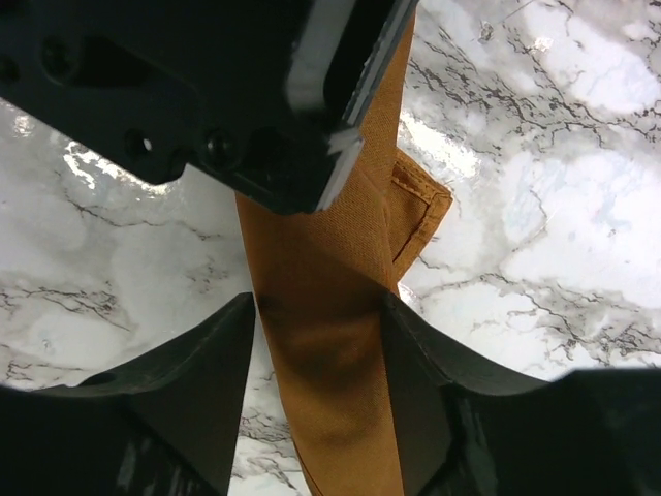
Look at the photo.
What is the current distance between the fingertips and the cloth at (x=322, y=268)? I'd put it at 1.6 centimeters.
